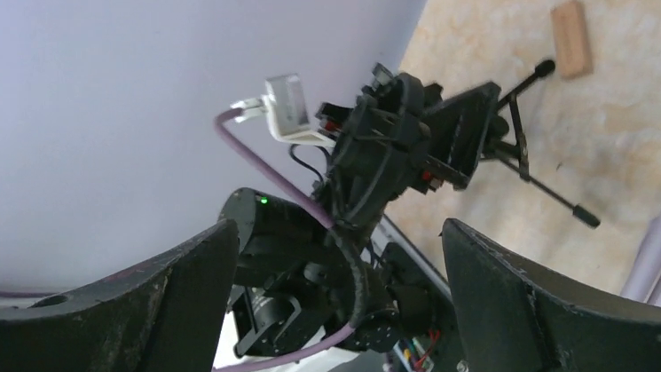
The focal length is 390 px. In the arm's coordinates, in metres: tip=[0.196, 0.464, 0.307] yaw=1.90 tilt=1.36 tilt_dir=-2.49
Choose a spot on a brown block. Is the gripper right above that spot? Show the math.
Brown block: pixel (568, 13)
Where the gripper would land: (638, 261)
Gap right in the image ≈ -0.006 m
Gap up in the image ≈ 0.238 m
Image right, in the arm's axes = (cos(yaw), sin(yaw)) = (cos(1.90), sin(1.90)) = (-0.323, 0.946)
Image up, in the arm's axes = (-sin(yaw), cos(yaw)) = (-0.946, -0.323)
Move = gap right · image right + gap up · image up = -0.006 · (-0.323, 0.946) + 0.238 · (-0.946, -0.323) = (-0.223, -0.083) m
Goal = tip + move = (0.196, 0.464) + (-0.223, -0.083) = (-0.027, 0.381) m
Distance to move = √((-0.223)² + (-0.083)²) = 0.238 m
Lined up (within 0.02 m)? 0.238 ≥ 0.02, so no
